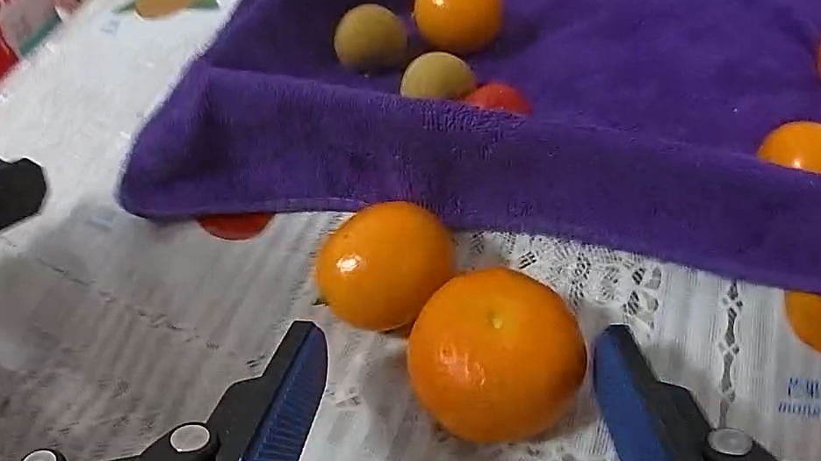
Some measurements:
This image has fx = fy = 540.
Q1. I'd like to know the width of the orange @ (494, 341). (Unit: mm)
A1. The width across the orange @ (494, 341) works out to 38 mm.

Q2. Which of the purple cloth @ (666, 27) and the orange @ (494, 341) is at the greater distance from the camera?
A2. As for the purple cloth @ (666, 27) and the orange @ (494, 341), the farther away is the purple cloth.

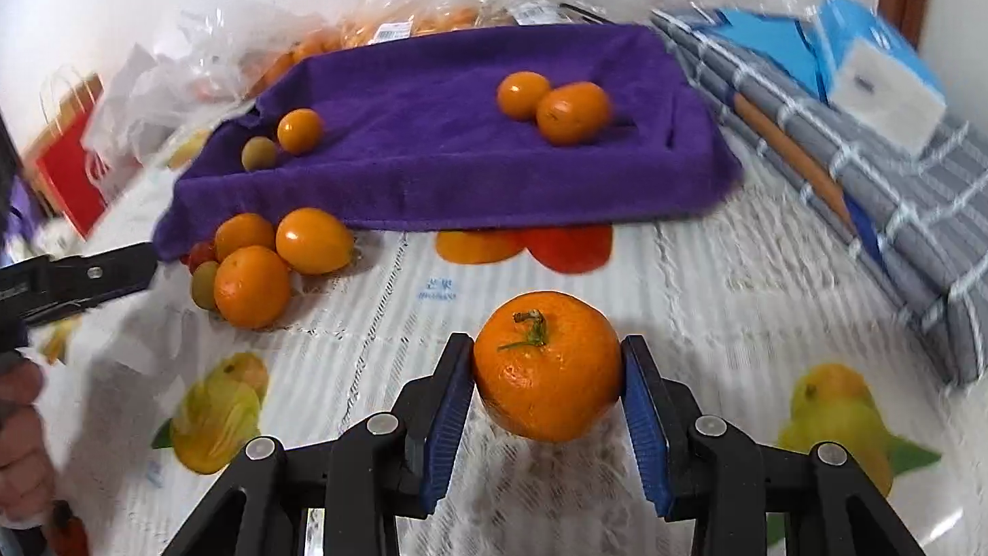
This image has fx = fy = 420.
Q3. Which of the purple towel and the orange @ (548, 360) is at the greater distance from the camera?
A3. As for the purple towel and the orange @ (548, 360), the farther away is the purple towel.

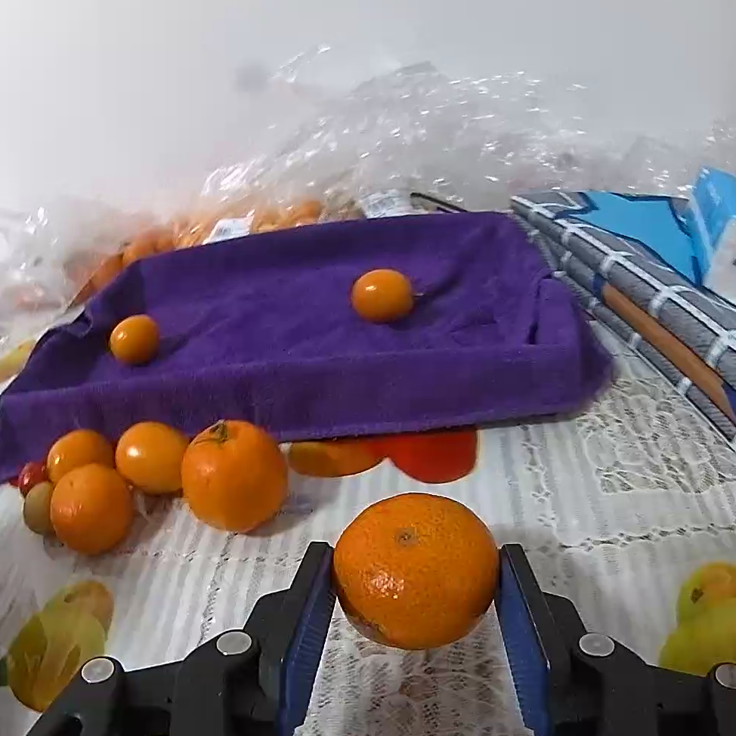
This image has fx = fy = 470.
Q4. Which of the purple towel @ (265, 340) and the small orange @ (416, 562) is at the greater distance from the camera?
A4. As for the purple towel @ (265, 340) and the small orange @ (416, 562), the farther away is the purple towel.

